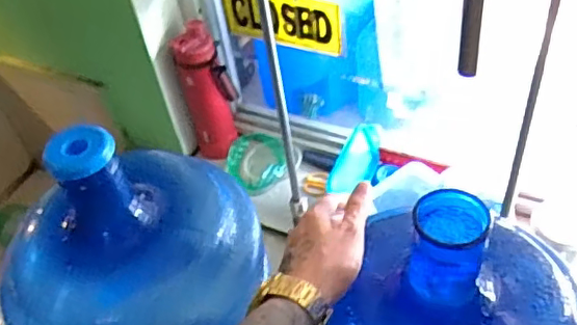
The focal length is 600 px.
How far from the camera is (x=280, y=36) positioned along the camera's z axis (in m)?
1.044

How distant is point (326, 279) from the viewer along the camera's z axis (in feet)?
1.475

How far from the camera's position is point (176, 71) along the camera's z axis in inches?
42.58

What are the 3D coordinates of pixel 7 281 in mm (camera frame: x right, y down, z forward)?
(-265, 113, 571)

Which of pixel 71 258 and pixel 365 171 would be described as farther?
pixel 365 171

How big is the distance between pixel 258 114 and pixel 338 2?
0.374 metres

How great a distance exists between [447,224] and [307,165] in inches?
28.08

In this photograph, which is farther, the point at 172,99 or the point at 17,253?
the point at 172,99

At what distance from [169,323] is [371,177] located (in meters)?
0.581

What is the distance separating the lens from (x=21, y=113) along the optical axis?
1.477m

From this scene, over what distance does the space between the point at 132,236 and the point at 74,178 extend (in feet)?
0.269

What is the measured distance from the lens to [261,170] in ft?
3.759

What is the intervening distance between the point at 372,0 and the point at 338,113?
34.7 centimetres

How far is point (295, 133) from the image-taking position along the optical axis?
114.6 cm

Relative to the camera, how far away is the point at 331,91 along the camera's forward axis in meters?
1.170

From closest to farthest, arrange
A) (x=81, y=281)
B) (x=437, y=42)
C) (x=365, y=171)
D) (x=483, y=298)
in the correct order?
(x=483, y=298) → (x=81, y=281) → (x=437, y=42) → (x=365, y=171)

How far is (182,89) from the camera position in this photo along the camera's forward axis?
1104mm

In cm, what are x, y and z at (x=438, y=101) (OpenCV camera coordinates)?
(24.6, -10.1, 97.5)

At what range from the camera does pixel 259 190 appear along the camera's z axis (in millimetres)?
1094

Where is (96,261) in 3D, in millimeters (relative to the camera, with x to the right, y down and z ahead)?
(-176, 91, 551)

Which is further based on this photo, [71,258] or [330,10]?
[330,10]

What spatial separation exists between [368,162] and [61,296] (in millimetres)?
617

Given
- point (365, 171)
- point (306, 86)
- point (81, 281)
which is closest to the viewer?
point (81, 281)
